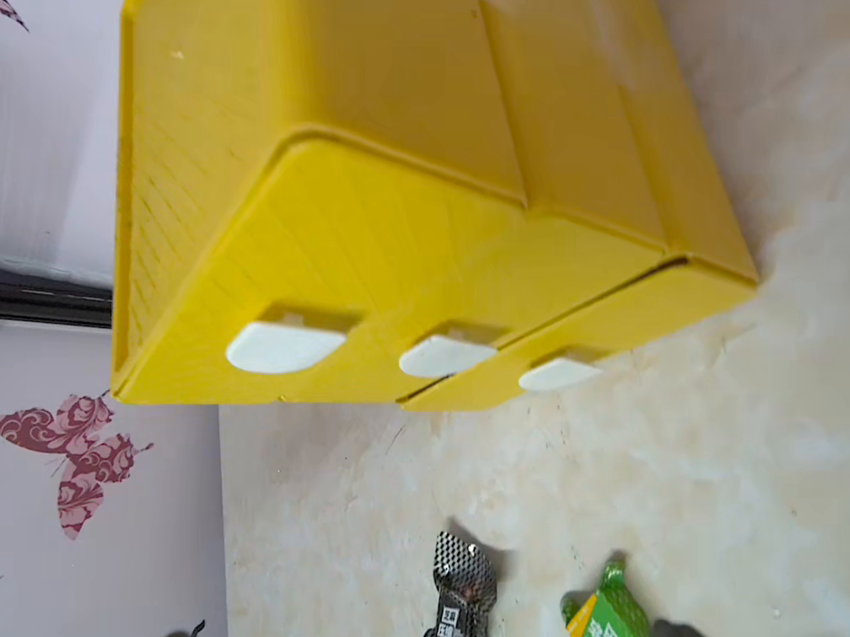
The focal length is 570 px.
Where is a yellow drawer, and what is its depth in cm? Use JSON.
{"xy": [685, 291], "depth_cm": 23.3}
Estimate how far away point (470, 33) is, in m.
0.17
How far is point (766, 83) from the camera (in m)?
0.26
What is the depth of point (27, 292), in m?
0.74
